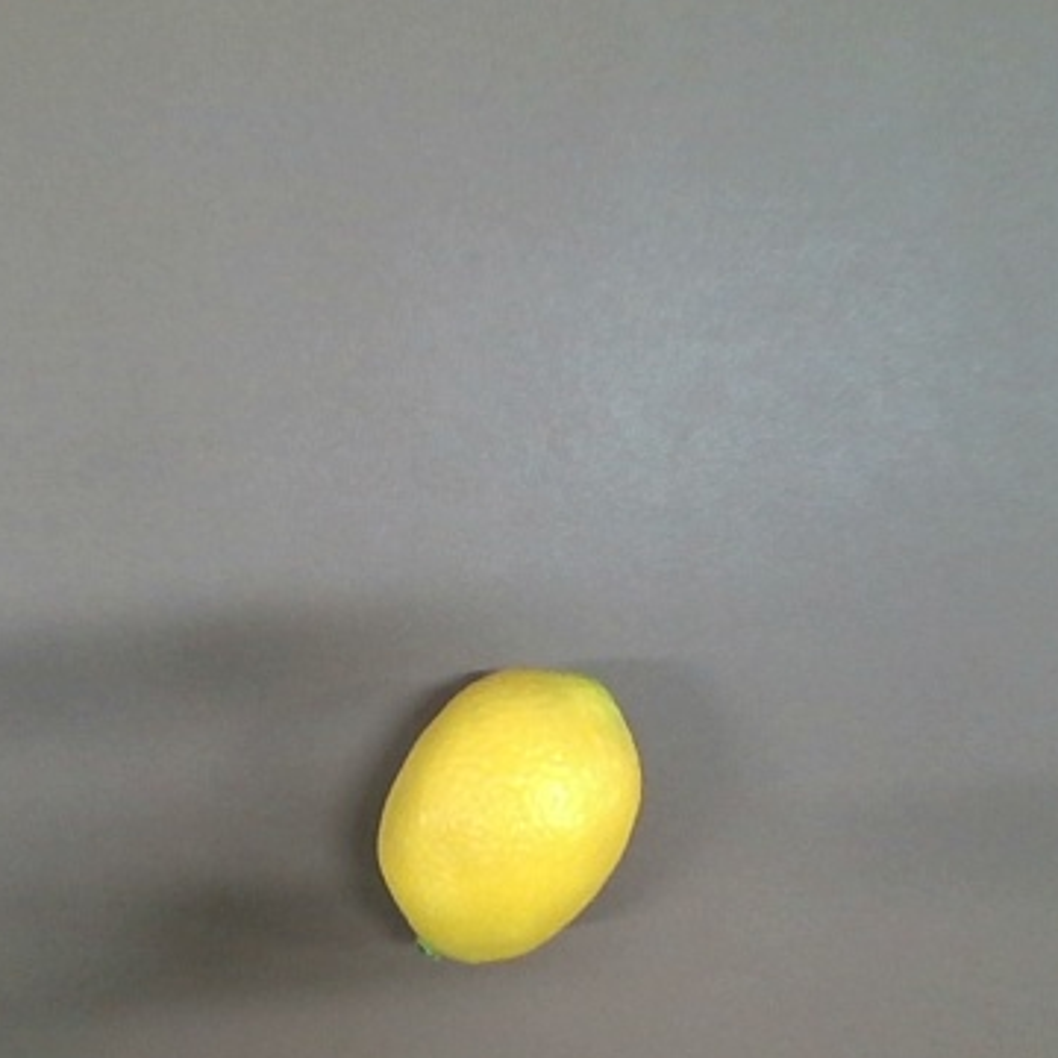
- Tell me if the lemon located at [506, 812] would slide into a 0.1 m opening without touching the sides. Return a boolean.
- true
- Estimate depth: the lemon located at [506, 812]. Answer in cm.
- roughly 28.8 cm
